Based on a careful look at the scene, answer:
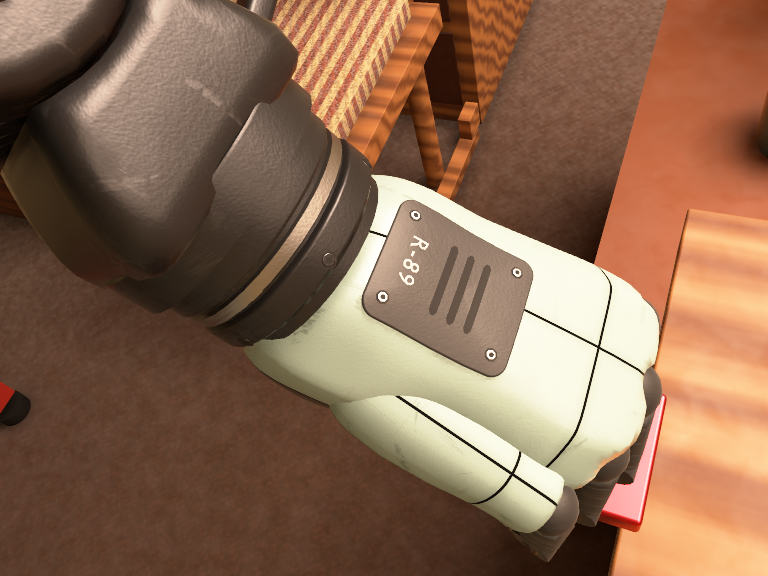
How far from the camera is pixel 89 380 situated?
58.84 inches

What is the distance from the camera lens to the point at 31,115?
4.87 inches

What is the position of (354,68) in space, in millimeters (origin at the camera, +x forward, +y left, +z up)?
(1140, 48, 360)

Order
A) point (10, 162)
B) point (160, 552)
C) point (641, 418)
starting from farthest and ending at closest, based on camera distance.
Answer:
point (160, 552), point (641, 418), point (10, 162)

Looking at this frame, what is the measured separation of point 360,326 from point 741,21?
933 mm

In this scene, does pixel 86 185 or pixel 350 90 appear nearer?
pixel 86 185

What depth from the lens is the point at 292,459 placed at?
130.0cm

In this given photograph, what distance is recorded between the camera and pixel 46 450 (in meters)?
1.422

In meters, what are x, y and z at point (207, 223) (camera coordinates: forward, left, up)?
(0.139, 0.035, 0.013)

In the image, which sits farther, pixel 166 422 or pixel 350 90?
pixel 166 422

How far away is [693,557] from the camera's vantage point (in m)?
0.356

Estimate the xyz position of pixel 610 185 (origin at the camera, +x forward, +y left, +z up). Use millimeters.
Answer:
(1488, -485, 220)

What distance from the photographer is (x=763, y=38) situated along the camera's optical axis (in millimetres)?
869

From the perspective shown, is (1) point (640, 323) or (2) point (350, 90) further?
(2) point (350, 90)

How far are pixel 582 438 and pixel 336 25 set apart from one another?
3.802 ft

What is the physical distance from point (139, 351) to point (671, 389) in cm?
130.8

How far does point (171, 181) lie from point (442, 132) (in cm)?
159.4

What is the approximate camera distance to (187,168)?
0.437ft

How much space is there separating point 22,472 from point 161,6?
151.0 centimetres

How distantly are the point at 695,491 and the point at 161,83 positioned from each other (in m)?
0.352

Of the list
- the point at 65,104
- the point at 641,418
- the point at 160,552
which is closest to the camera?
the point at 65,104

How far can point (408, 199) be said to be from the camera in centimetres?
17.8

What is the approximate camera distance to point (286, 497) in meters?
1.263
